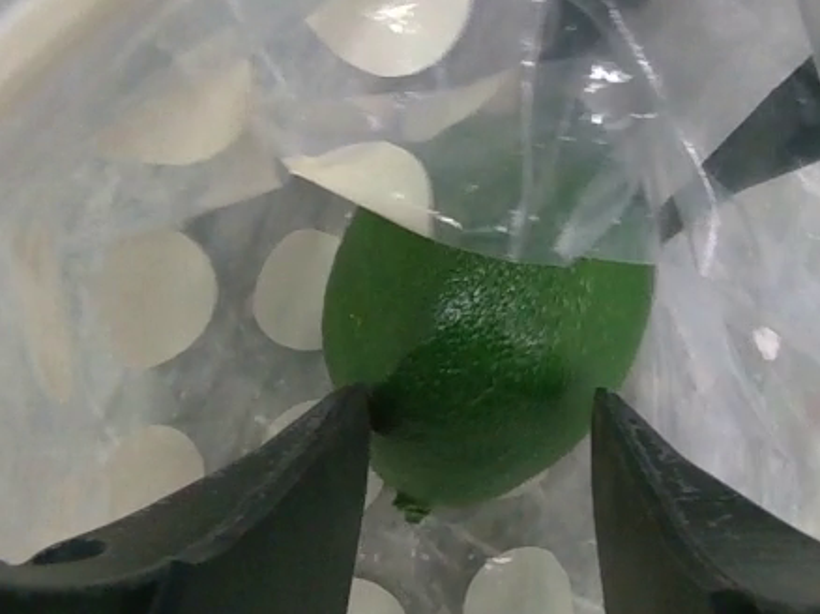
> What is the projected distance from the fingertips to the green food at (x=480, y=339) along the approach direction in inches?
Depth-wise, along the approach, the green food at (x=480, y=339) lies in front of the fingers by 0.3 in.
